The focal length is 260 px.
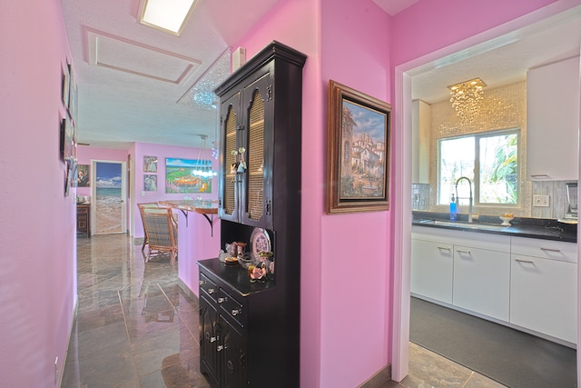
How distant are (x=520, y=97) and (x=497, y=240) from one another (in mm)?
1732

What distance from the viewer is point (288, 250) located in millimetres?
1475

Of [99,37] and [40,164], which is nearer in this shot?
[40,164]

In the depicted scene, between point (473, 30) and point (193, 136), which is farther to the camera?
point (193, 136)

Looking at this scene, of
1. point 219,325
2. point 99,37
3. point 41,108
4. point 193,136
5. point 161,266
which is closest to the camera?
point 41,108

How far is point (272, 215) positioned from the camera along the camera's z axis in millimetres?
1437

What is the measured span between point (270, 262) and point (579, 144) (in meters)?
1.66

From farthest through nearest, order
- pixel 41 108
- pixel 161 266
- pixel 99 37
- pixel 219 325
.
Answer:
1. pixel 161 266
2. pixel 99 37
3. pixel 219 325
4. pixel 41 108

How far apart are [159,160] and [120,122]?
2.61m

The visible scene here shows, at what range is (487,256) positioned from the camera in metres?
2.59

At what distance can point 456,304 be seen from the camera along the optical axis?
2838 mm

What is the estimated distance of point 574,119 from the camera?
2.34m

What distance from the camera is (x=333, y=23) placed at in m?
1.50

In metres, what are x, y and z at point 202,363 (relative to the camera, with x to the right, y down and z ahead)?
(-0.64, 1.23, 1.88)

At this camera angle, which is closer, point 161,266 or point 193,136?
point 161,266

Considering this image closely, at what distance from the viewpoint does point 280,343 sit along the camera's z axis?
1469mm

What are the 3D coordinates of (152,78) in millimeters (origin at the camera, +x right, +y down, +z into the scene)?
(-1566, -1304, 2924)

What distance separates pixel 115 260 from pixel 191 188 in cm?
357

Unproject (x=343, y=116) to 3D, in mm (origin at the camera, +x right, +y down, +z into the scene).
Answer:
(309, -448, 1502)

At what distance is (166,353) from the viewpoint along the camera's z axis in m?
2.14

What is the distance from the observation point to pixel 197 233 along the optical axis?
310 cm

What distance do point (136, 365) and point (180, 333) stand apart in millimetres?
485

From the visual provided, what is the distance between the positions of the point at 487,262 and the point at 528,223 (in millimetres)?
784
